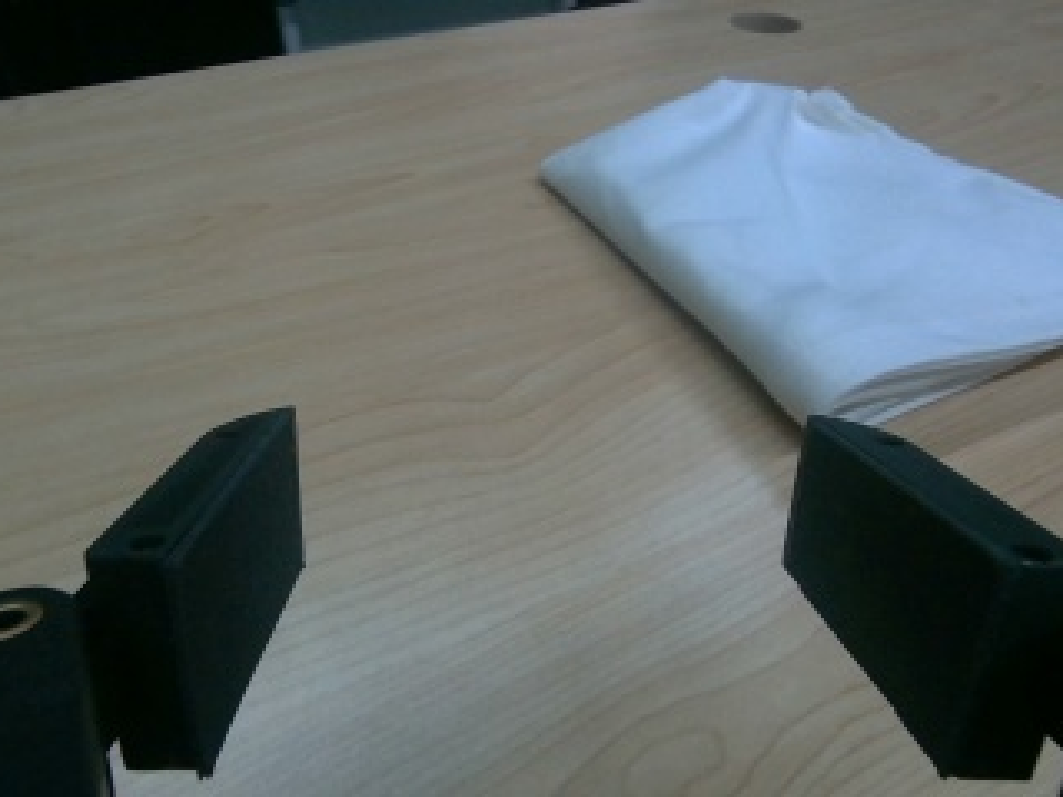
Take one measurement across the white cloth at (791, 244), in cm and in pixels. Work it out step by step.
True size: about 18.9 cm
Opposite edges: (574, 147), (1034, 354)
Apparent size = sqrt((1034 - 574)^2 + (354 - 147)^2) = 504 px
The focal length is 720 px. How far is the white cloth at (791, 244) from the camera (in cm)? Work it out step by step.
Depth = focal length * true size / apparent size = 720 * 18.9 / 504 = 27.0 cm
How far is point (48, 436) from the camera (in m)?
0.226
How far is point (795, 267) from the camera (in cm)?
24.7
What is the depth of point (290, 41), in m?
1.711
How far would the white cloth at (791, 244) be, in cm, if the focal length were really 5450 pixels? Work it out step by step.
Depth = focal length * true size / apparent size = 5450 * 18.9 / 504 = 204.4 cm
